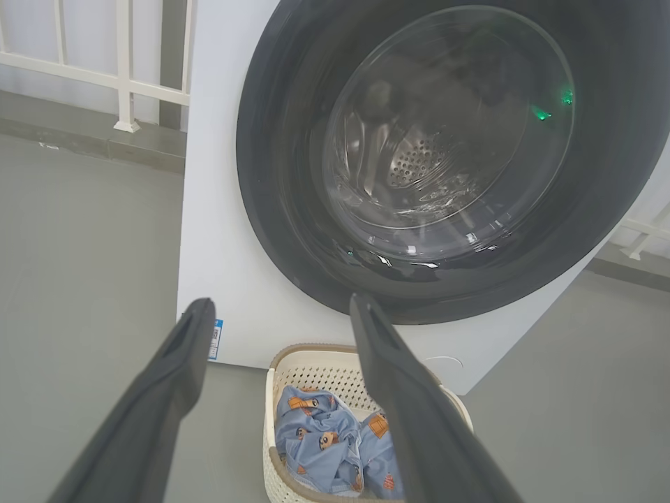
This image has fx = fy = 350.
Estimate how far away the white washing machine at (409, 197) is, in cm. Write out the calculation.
Actual span ≈ 53.5 cm
Opposite edges: (183, 197), (636, 197)
Apparent span = 636 - 183 = 453 px
Depth = focal length * actual span / apparent span = 350 * 53.5 / 453 = 41.3 cm
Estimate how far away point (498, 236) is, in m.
0.471
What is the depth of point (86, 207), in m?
0.860
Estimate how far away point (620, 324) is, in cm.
109.9
